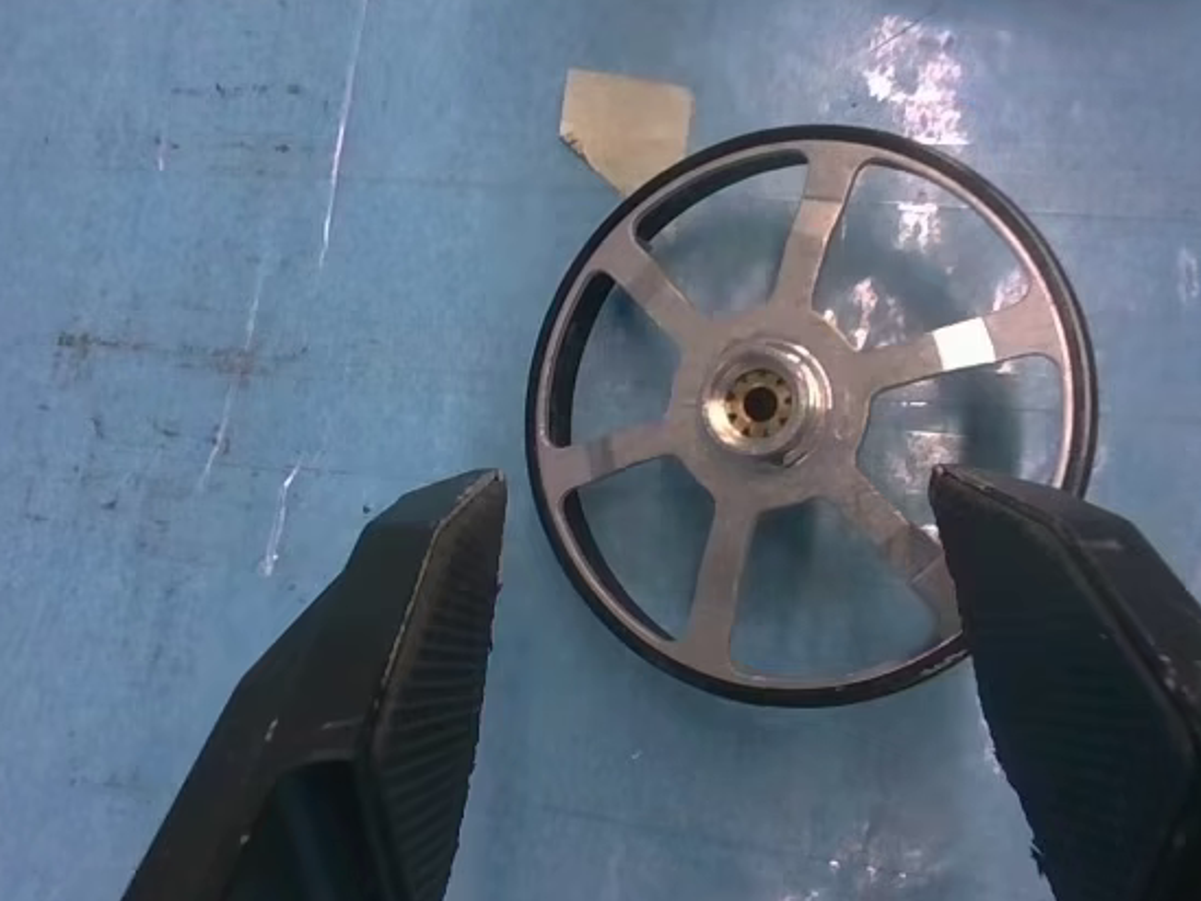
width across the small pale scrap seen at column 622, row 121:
2.4 centimetres.
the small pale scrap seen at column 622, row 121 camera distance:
15.7 centimetres.
